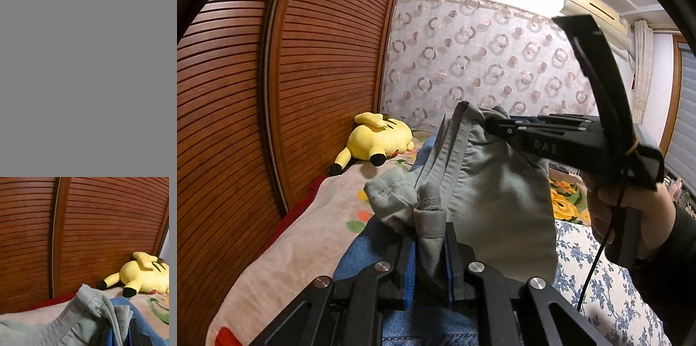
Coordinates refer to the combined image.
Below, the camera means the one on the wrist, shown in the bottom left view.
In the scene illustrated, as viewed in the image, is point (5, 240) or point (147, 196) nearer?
point (5, 240)

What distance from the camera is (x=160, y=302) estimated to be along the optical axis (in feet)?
2.35

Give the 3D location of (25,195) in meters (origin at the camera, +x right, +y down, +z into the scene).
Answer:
(-0.268, -0.289, 0.578)

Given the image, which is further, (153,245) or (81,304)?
(153,245)

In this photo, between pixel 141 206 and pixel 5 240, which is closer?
pixel 5 240

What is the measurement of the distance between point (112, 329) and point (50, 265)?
70.6 cm

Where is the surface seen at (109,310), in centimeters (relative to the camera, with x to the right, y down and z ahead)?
(1.9, 3.8, 11.1)

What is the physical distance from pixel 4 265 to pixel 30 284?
0.588ft

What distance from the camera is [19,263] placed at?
0.70m

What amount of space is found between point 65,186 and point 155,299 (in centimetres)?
72.3

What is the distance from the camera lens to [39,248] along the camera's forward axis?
2.345 ft

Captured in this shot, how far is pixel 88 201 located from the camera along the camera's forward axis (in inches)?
26.55

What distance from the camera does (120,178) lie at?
67.2 centimetres

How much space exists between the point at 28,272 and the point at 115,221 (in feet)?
1.72

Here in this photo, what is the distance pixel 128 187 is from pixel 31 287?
29.02 inches

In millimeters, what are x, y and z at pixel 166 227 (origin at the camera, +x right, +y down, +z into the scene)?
(596, -277, 1000)

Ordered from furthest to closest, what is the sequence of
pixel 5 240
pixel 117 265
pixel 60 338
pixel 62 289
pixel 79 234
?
1. pixel 117 265
2. pixel 62 289
3. pixel 79 234
4. pixel 5 240
5. pixel 60 338

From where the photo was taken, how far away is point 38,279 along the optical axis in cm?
77.8

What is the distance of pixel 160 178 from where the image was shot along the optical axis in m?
0.75

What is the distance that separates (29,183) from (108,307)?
64.3 centimetres

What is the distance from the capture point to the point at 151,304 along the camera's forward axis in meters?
0.69

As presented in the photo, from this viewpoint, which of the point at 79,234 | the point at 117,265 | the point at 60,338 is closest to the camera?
the point at 60,338

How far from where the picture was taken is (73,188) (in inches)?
24.15
